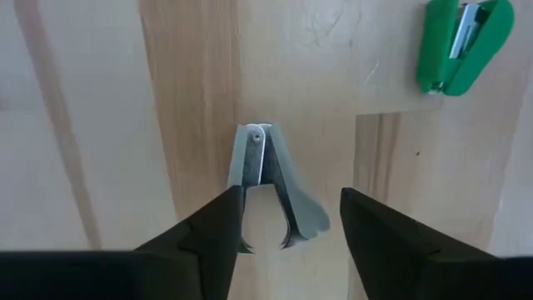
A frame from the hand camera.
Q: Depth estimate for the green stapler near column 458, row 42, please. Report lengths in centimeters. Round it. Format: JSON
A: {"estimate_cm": 11}
